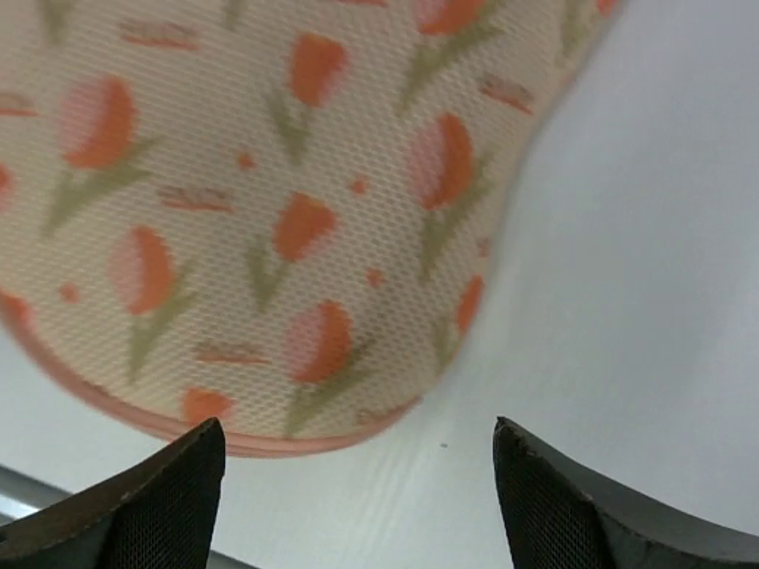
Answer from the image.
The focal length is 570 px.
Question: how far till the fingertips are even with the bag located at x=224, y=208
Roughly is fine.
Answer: roughly 0.07 metres

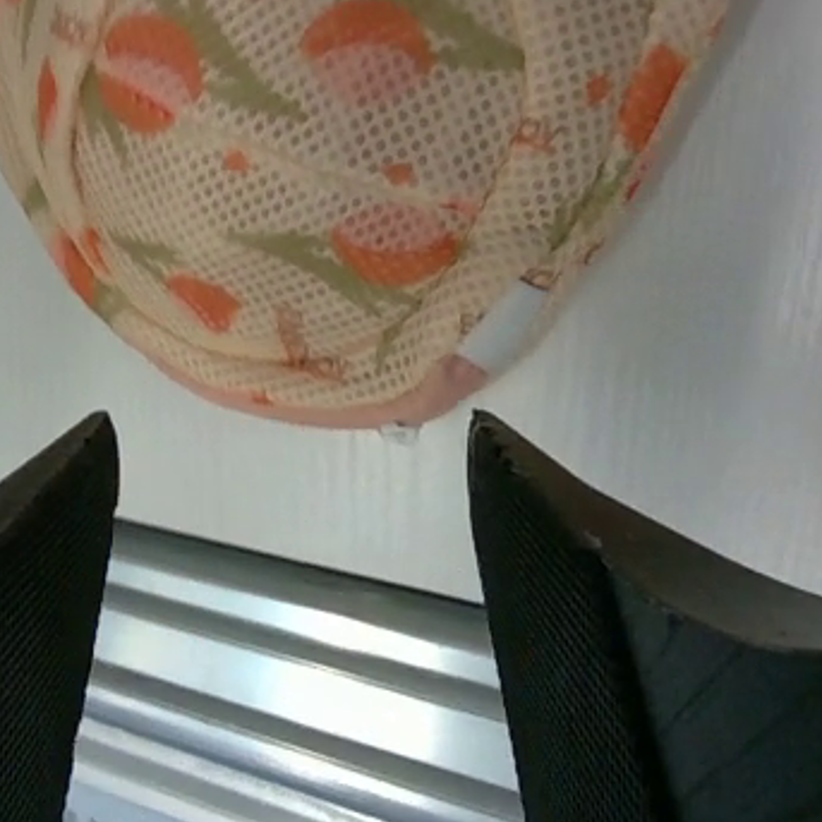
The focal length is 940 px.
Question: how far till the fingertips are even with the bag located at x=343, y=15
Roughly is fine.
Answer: roughly 0.09 metres

